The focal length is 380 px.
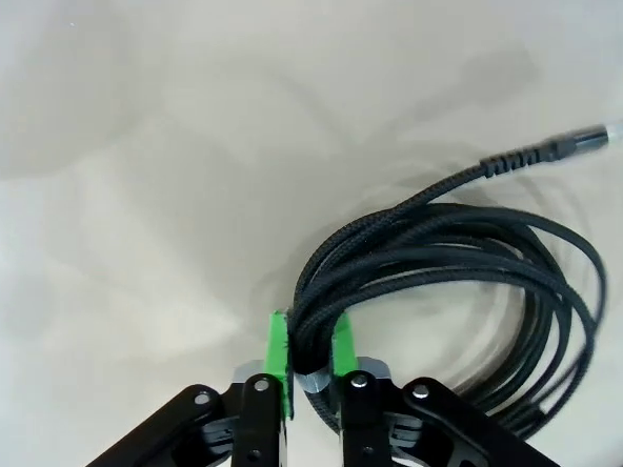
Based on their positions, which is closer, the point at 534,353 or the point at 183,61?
the point at 183,61

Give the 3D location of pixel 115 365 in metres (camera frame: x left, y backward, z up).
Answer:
(0.095, -0.160, -0.063)

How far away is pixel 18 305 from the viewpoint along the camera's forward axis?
15.0cm

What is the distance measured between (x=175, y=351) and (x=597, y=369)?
8.99 inches

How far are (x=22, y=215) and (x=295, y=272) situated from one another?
125 mm

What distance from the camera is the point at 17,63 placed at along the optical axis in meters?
0.115

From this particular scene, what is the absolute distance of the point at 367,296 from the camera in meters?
0.130

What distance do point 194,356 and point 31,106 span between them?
13.0 cm

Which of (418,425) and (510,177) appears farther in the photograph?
(510,177)

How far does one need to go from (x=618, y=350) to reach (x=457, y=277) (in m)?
0.143

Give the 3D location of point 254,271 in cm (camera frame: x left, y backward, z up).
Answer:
(2.2, -14.4, -1.5)

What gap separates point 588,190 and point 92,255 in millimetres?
214

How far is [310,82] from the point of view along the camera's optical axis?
12.3 cm

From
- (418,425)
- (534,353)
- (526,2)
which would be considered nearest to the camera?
(418,425)

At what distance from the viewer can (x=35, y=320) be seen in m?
0.153

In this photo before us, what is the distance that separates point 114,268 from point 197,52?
92 millimetres

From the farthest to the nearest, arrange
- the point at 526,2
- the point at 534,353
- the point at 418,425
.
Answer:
the point at 534,353, the point at 526,2, the point at 418,425

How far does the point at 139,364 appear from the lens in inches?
6.27

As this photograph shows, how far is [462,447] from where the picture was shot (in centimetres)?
7.8

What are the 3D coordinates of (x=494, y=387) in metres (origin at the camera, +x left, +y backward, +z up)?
(-0.089, -0.160, -0.074)

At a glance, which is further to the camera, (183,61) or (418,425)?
(183,61)

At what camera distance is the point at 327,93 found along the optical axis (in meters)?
0.124

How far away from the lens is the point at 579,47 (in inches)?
4.55
